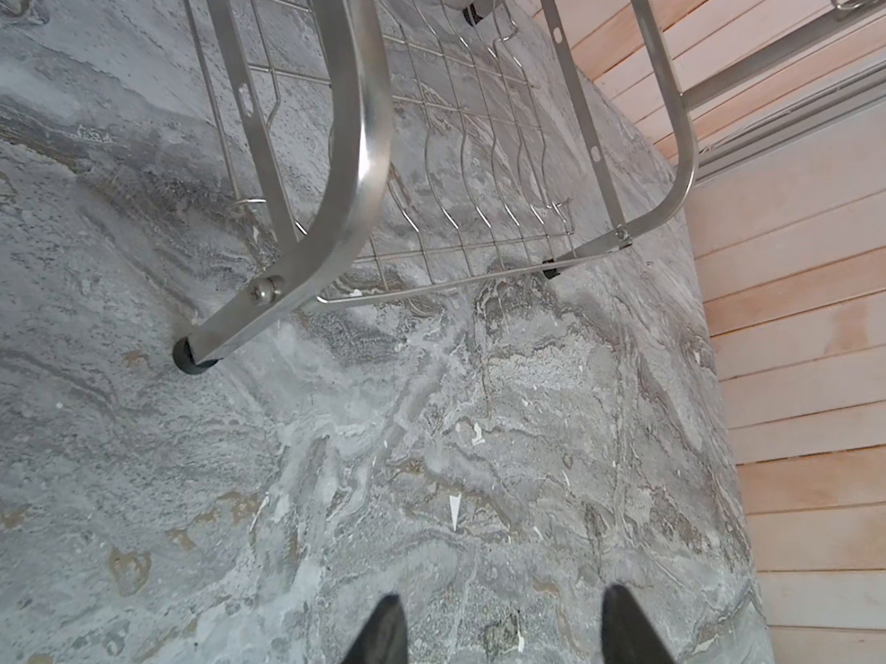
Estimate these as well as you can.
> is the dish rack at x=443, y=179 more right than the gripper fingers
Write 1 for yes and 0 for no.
0
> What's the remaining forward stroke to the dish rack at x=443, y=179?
Approx. 32.6 cm
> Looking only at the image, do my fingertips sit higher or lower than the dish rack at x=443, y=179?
Lower
